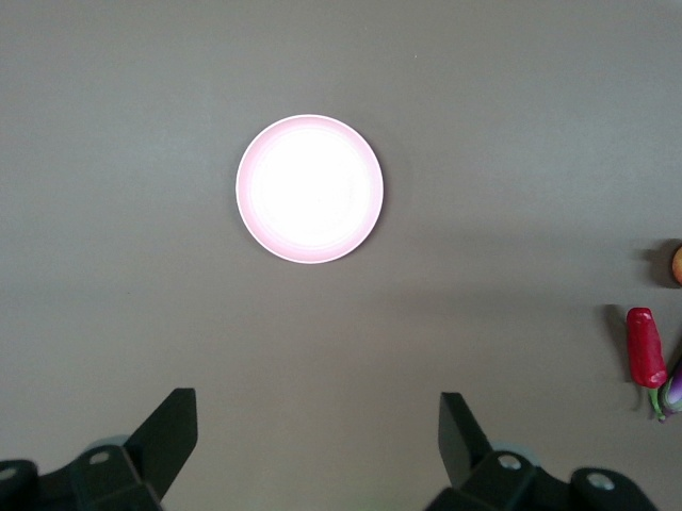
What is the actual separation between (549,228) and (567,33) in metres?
0.260

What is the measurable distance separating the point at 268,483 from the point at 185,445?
0.595 meters

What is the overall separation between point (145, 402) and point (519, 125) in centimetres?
68.7

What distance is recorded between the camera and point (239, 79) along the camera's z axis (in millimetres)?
557

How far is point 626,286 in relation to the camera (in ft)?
1.965

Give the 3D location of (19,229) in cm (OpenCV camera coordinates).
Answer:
(-47.1, -4.5, 59.4)

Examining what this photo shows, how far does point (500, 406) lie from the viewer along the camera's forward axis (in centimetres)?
63.0

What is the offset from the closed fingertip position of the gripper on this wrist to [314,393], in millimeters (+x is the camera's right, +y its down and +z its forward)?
(-35, 141, 466)

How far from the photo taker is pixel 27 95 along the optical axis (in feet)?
1.849

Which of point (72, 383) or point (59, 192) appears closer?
point (59, 192)

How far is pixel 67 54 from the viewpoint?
0.555 m

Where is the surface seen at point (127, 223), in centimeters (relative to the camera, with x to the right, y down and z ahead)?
(-31.2, -5.3, 59.1)

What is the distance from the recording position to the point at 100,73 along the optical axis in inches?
21.98

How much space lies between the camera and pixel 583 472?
0.331ft

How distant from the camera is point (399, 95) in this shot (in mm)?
558

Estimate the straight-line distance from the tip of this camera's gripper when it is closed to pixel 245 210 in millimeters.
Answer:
437

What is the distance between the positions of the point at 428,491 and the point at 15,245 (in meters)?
0.731

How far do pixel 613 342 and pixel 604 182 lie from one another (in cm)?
23.9

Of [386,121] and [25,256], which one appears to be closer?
[386,121]

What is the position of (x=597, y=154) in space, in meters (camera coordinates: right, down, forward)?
(0.351, -0.146, 0.568)

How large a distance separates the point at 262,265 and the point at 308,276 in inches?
2.68

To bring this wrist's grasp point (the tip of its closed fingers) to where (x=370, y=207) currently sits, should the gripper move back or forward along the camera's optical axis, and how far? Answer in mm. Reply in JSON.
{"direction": "forward", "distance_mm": 404}

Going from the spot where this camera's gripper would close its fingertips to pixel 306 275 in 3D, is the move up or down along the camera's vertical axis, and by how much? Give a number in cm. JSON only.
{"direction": "up", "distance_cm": 4.0}

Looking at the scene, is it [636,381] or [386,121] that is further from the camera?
[636,381]

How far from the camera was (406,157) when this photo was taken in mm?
571
